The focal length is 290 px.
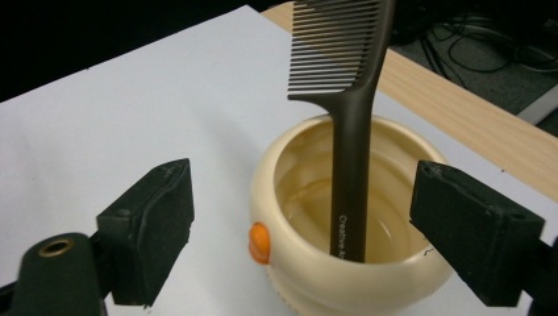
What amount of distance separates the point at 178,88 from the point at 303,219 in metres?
0.222

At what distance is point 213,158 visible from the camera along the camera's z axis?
0.880 ft

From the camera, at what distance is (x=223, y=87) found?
330mm

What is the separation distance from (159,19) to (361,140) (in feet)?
1.832

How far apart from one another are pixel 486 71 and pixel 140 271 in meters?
1.650

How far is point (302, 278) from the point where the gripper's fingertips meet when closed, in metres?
0.042

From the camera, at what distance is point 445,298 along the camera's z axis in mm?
186

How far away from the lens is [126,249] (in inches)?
2.42

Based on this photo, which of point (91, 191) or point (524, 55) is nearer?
point (91, 191)

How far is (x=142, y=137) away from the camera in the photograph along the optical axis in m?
0.290

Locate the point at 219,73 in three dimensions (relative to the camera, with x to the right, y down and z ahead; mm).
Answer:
(-72, -103, 347)

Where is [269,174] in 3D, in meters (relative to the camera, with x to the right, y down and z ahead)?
(-0.004, 0.008, 0.137)

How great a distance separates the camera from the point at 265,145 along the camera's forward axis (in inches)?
10.79

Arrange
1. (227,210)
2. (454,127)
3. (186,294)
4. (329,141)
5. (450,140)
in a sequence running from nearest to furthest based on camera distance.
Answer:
(329,141) → (186,294) → (227,210) → (450,140) → (454,127)

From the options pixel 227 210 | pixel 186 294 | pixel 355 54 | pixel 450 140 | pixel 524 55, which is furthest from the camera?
pixel 524 55

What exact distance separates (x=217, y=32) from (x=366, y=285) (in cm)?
39.1

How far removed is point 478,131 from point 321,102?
23.5 centimetres

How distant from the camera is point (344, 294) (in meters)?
0.110

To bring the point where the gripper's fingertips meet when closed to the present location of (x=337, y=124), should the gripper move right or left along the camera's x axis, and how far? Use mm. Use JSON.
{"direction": "right", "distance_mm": 21}

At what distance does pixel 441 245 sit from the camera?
78 millimetres

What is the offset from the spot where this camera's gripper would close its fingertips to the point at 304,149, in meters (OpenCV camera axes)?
(0.007, -0.011, 0.057)

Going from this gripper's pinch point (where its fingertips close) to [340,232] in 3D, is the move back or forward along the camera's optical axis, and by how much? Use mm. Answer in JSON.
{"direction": "forward", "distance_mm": 32}

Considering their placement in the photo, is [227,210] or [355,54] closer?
[355,54]

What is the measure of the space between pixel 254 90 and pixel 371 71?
0.662 feet

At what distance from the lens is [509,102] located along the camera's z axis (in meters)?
1.193

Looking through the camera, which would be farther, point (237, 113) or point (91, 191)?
point (237, 113)

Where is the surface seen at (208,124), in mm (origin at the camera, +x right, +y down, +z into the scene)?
(-72, -34, 296)
